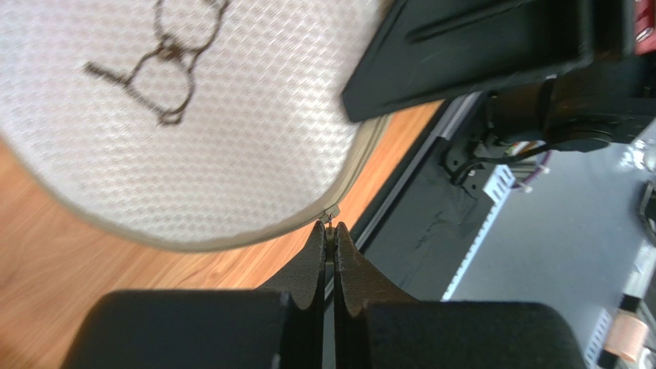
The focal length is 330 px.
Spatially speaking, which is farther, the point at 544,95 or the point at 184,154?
the point at 544,95

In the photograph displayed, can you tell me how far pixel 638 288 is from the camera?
0.62 metres

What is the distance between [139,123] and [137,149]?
1.0 centimetres

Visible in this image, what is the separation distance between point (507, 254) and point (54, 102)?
1.489 feet

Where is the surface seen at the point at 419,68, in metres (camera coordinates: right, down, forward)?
(0.032, -0.044, 0.122)

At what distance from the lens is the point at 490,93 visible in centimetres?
37.0

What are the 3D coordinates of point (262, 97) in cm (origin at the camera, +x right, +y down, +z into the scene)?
(-2.8, -3.6, 13.1)

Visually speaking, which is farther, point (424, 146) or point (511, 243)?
point (511, 243)

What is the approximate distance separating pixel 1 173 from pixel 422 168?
32.2 centimetres

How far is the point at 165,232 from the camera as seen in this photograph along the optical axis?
133mm

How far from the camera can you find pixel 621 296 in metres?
0.58

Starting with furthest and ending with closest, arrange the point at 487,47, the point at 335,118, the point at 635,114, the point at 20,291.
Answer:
the point at 635,114 > the point at 20,291 > the point at 335,118 > the point at 487,47

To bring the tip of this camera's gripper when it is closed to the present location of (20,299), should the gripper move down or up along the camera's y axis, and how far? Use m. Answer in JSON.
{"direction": "down", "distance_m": 0.049}

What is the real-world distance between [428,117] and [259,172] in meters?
0.26

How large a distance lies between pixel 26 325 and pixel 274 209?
189mm

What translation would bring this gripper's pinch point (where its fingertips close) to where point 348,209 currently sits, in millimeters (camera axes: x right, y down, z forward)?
(16, 1, 157)

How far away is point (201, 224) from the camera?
0.14 meters

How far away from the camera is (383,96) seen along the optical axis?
12.9 centimetres

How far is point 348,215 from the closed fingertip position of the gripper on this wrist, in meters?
0.16

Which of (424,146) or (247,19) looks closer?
(247,19)

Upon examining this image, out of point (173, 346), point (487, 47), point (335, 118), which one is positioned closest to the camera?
point (173, 346)

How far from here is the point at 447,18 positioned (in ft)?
0.37

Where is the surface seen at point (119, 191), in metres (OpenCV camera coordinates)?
(-0.084, 0.002, 0.130)

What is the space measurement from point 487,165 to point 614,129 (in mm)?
122

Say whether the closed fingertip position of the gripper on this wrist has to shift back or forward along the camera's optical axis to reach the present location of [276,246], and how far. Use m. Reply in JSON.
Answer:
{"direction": "forward", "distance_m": 0.126}

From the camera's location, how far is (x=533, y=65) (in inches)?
4.31

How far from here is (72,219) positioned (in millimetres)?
208
